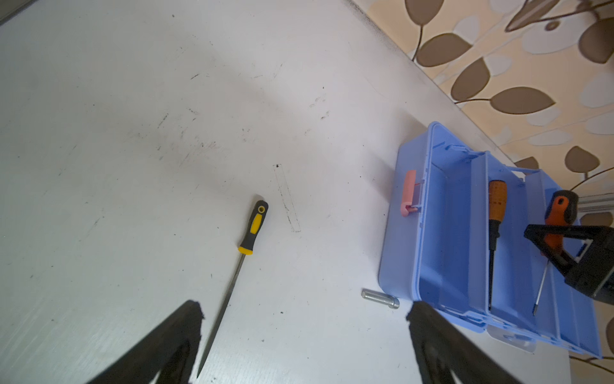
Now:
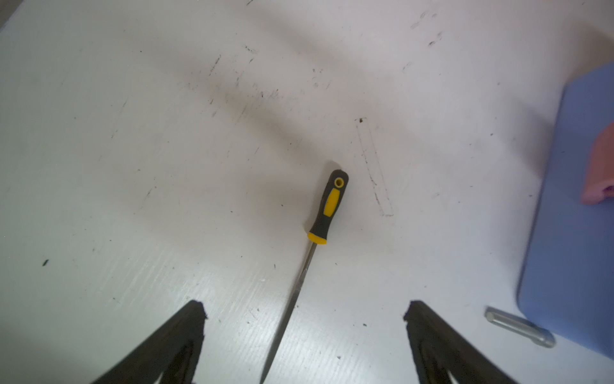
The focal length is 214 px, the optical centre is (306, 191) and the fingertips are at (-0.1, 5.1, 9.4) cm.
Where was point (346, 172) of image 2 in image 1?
[267, 202]
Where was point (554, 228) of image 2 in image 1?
[392, 233]
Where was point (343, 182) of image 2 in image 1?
[265, 208]
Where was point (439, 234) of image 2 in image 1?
[331, 242]
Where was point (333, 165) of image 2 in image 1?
[257, 197]
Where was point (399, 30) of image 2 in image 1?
[302, 108]
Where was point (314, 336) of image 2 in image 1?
[243, 326]
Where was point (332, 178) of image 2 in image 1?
[256, 206]
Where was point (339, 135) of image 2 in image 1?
[262, 175]
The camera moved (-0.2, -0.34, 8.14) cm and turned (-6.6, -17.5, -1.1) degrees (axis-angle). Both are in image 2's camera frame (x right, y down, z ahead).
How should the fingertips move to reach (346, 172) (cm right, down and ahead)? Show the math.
In image 1: (267, 202)
Lens distortion: small
Without the rotation = (267, 202) rotated by (6.6, 17.5, 1.1) degrees = (333, 177)
Disparity in x = 333 − 346 = -13 px
Pixels from centre = 333 − 306 = 27 px
Depth = (focal length × move right − pixels from centre × move ahead) / disparity = (214 × (-0.2) − 27 × 8.14) / (-13) = (-42.8 − 219.78) / (-13) = -262.58 / (-13) = 20.2 cm
Right of the camera = (x − centre x) × depth / focal length = (346 − 306) × 20.2 / 214 = 3.8 cm
Down from the camera = (y − centre y) × depth / focal length = (172 − 191) × 20.2 / 214 = -1.8 cm
Offset = (right, down, depth) − fingertips = (3.8, -1.8, 20.2) − (-0.1, 5.1, 9.4) = (3.9, -6.9, 10.8) cm
Is that point where the fingertips would close? no
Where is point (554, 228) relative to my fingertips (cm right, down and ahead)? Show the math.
In image 1: (392, 233)
Lens distortion: small
Without the rotation = (392, 233) rotated by (6.6, 17.5, 1.1) degrees = (478, 216)
Disparity in x = 478 − 554 = -76 px
Pixels from centre = 478 − 306 = 172 px
Depth = (focal length × move right − pixels from centre × move ahead) / disparity = (214 × (-0.2) − 172 × 8.14) / (-76) = (-42.8 − 1400.08) / (-76) = -1442.88 / (-76) = 19.0 cm
Right of the camera ≈ 22.0 cm
Down from the camera ≈ 3.1 cm
Offset = (right, down, depth) − fingertips = (22.0, 3.1, 19.0) − (-0.1, 5.1, 9.4) = (22.1, -2.0, 9.6) cm
Is that point where the fingertips would close? no
